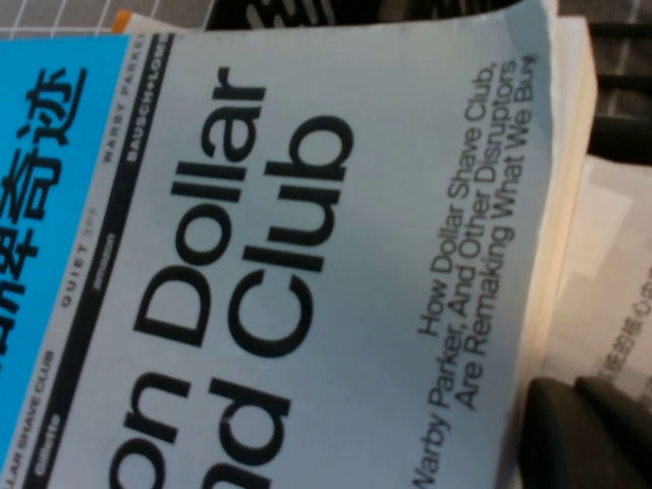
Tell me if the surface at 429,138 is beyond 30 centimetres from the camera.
No
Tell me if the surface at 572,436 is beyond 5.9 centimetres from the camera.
Yes
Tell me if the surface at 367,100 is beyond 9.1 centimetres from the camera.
Yes
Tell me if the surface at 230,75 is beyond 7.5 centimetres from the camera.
Yes
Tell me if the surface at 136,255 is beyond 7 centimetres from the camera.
Yes
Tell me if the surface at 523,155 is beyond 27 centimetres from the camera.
No
